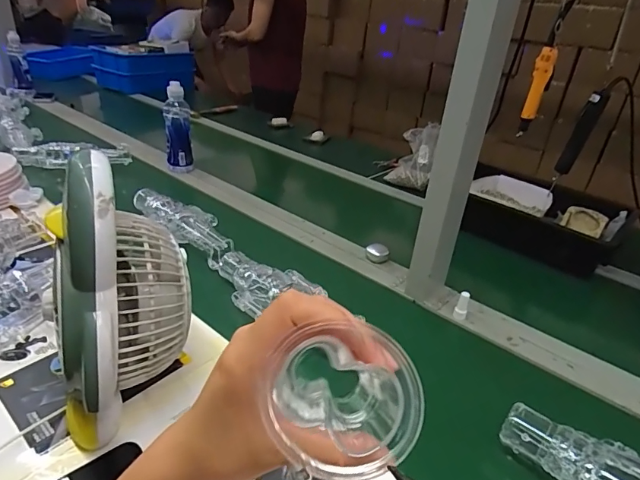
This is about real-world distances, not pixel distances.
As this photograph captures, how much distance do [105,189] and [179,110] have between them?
82.8 centimetres

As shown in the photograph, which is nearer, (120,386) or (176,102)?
(120,386)

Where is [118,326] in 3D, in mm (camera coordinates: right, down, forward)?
(-201, 86, 427)

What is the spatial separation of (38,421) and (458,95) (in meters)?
0.662

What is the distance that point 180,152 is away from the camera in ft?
3.928

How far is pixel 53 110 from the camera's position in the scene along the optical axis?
5.663 ft

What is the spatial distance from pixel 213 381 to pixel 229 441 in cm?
3.0

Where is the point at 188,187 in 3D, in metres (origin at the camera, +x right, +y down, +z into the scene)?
(-0.347, -0.137, 1.129)

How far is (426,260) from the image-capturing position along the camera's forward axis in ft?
2.441

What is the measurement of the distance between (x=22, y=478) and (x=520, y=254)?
37.48 inches

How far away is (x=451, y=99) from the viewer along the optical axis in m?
0.602

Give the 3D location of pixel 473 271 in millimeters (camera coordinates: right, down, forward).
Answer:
(368, 75, 1025)

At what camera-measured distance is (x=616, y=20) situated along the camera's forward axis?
2.221m

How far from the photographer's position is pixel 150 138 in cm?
217.7

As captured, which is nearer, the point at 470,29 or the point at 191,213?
the point at 470,29

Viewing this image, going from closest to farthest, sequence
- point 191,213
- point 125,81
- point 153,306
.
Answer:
point 153,306, point 191,213, point 125,81

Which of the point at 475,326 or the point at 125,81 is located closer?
the point at 475,326

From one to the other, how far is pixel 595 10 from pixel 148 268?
277.8 cm

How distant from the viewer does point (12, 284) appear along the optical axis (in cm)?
62.6

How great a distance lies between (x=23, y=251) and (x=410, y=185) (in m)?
0.924

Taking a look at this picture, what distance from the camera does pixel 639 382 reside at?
0.641 m

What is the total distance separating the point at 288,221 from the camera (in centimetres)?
103.6

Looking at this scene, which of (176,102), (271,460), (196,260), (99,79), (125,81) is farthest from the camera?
(99,79)
